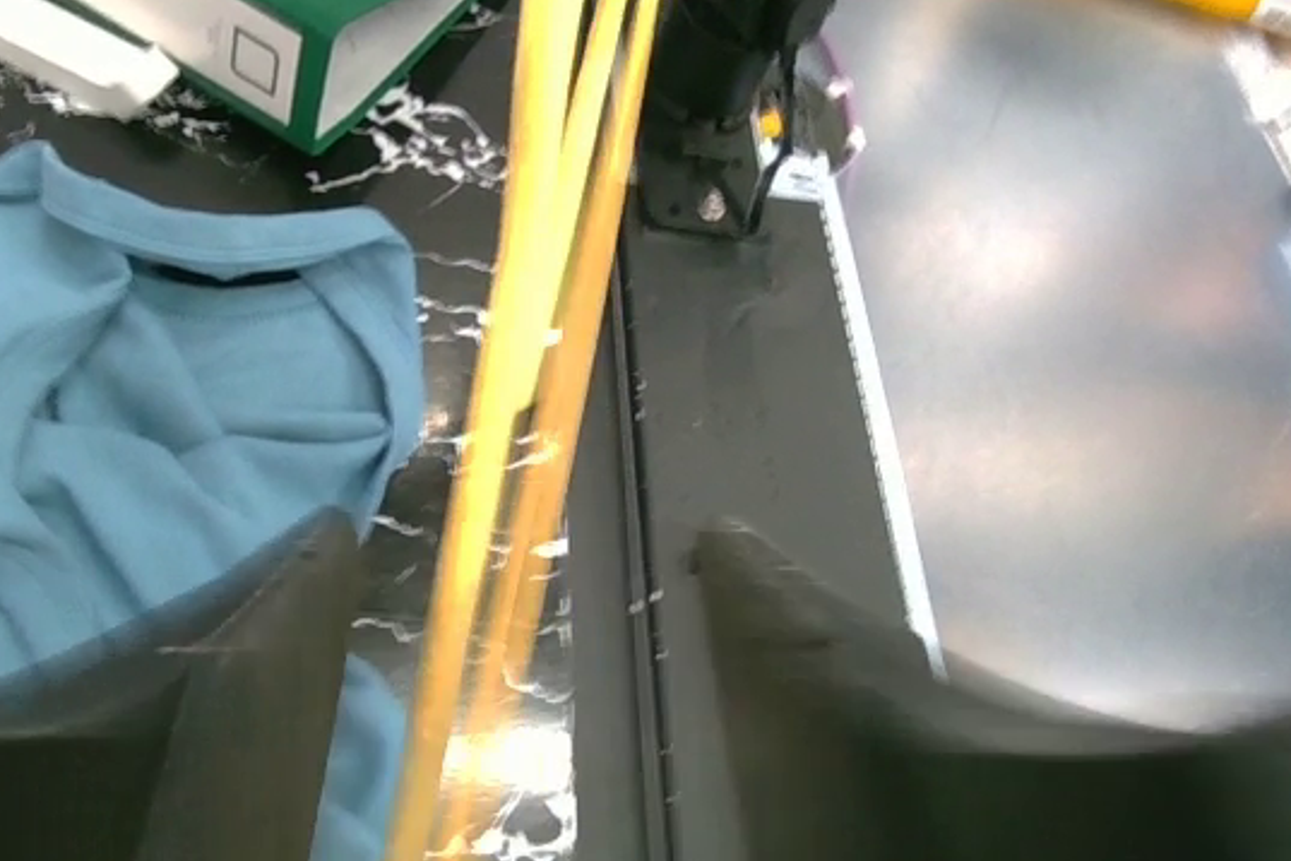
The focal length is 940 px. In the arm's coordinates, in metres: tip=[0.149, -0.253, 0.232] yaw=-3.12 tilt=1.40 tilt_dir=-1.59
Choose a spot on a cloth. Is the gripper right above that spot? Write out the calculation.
Cloth: at (82, 429)
Spot straight below the gripper: (407, 766)
Gap right in the image ~ -0.126 m
Gap up in the image ~ 0.103 m
Image right, in the arm's axes = (cos(yaw), sin(yaw)) = (cos(-3.12), sin(-3.12)) = (-1.000, -0.022)
Image up, in the arm's axes = (-sin(yaw), cos(yaw)) = (0.022, -1.000)
Move = gap right * image right + gap up * image up = -0.126 * (-1.000, -0.022) + 0.103 * (0.022, -1.000) = (0.128, -0.100) m
Target = tip + move = (0.149, -0.253) + (0.128, -0.100) = (0.277, -0.353) m
Length of the move = sqrt(0.128**2 + (-0.100)**2) = 0.162 m
Lined up (within 0.02 m)? 0.162 >= 0.02, so no
